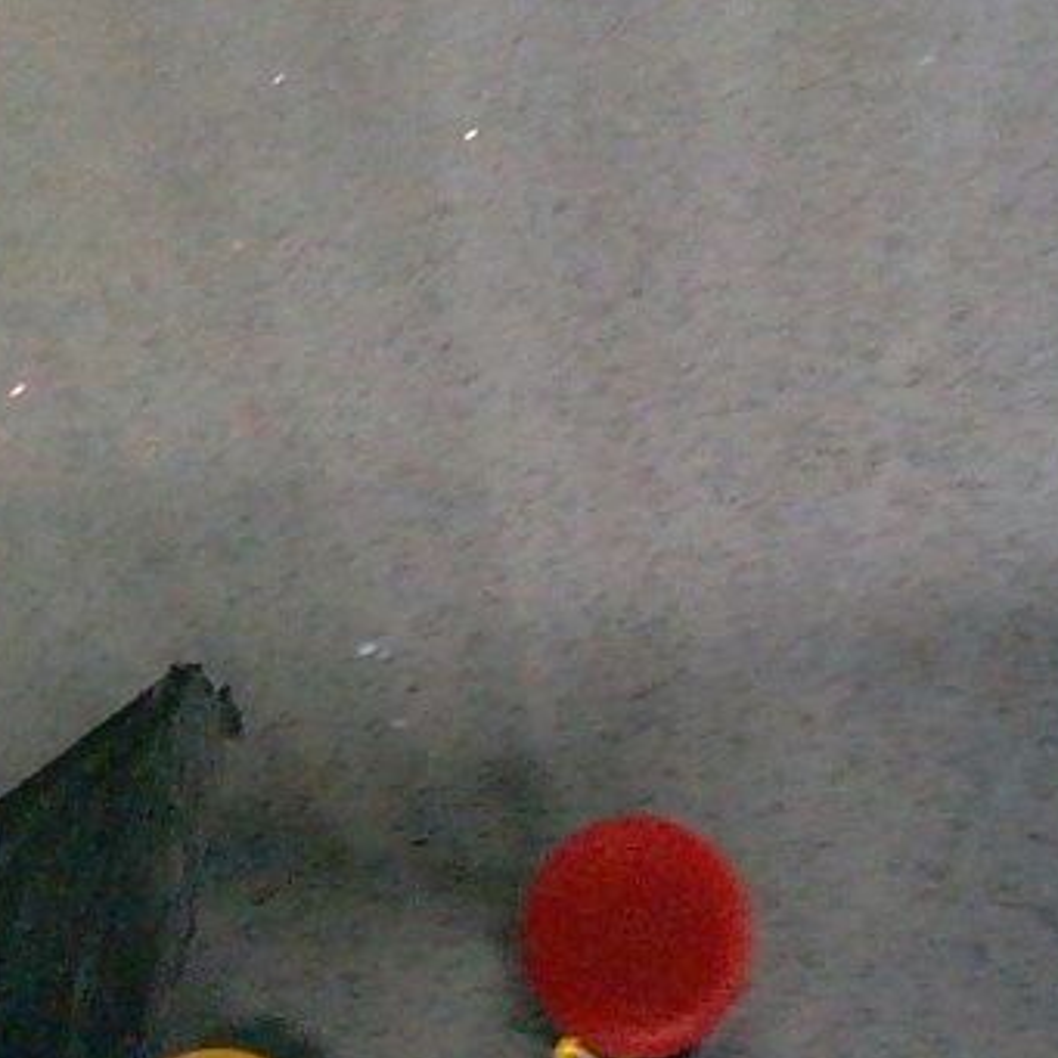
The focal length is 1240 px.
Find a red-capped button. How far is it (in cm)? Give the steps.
Position in the image: (640, 919)
Endpoints: (522, 938), (752, 938)
Apparent size = 752 − 522 = 230 px
Actual size ≈ 3.6 cm
Distance = focal length × actual size / apparent size = 1240 × 3.6 / 230 = 19.4 cm
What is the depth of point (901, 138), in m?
0.422
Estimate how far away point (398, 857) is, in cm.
27.6
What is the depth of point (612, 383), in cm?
35.9
